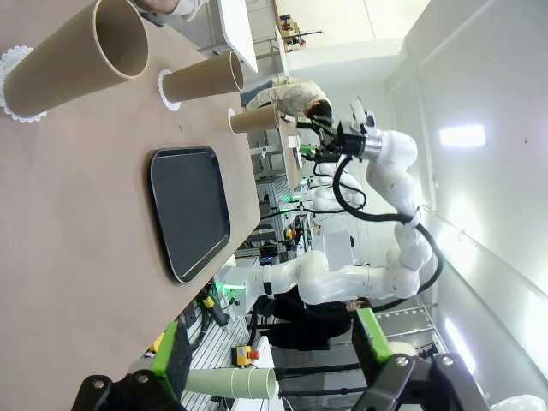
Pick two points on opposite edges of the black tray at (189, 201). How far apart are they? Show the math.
Physical span ~ 26.2 cm
Edges: (178, 148), (202, 268)
Apparent span = sqrt((202 - 178)**2 + (268 - 148)**2) = 122 px
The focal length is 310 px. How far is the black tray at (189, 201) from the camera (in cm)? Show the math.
Depth = focal length * physical span / apparent span = 310 * 26.2 / 122 = 66.6 cm
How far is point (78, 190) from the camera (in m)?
0.346
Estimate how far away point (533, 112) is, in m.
1.639
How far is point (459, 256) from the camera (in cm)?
322.3
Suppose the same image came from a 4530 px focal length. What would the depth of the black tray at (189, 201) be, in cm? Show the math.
Depth = focal length * physical span / apparent span = 4530 * 26.2 / 122 = 972.8 cm
